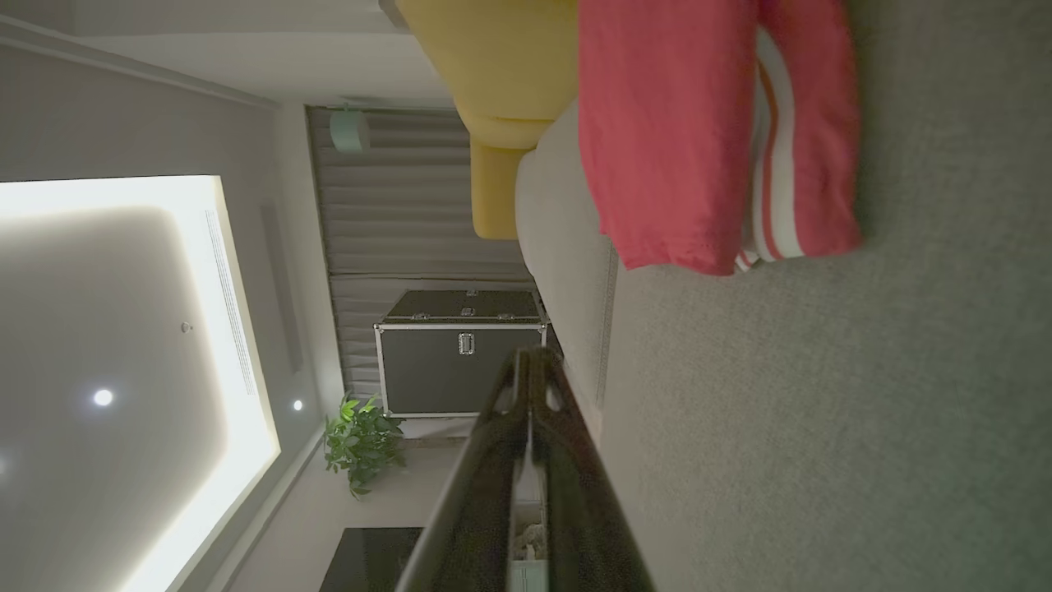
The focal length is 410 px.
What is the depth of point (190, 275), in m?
2.602
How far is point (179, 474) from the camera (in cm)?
253.4
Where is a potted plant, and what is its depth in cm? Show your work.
Location: (358, 441)
Endpoints: (336, 417), (387, 469)
Span in the image = sqrt((387 - 336)^2 + (469 - 417)^2) = 73 px
Actual span ≈ 62.5 cm
Distance from the camera = focal length * actual span / span in the image = 410 * 62.5 / 73 = 351.0 cm
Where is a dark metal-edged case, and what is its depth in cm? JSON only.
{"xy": [461, 353], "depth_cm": 280.7}
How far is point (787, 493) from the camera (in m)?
0.156
